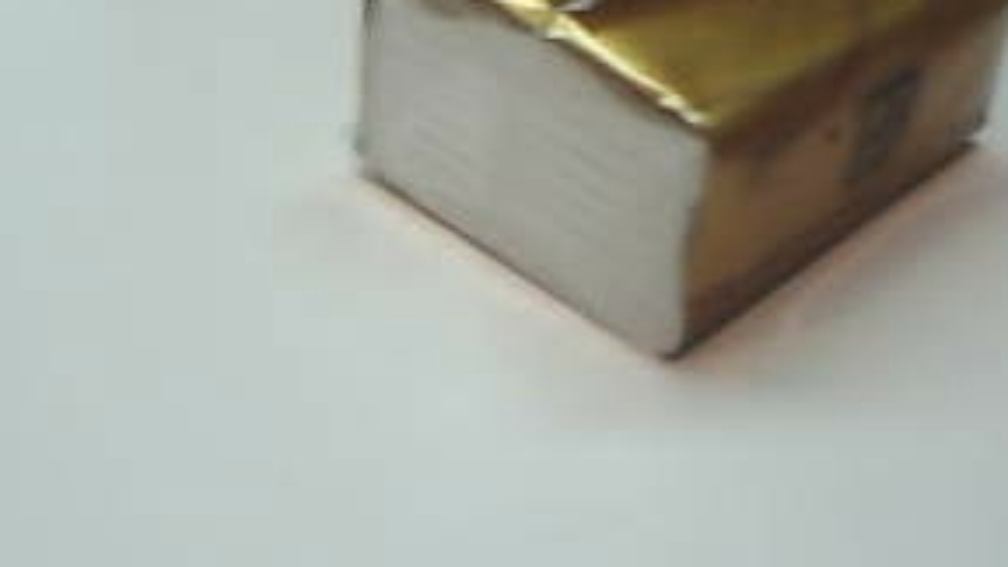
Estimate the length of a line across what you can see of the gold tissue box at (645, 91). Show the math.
Real size ≈ 14.5 cm
Edge pixels: (364, 18), (932, 167)
Apparent size = √((932 − 364)² + (167 − 18)²) = 587 px
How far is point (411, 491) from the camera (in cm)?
30.0
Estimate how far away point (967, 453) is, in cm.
32.2
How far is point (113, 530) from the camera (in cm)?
28.7
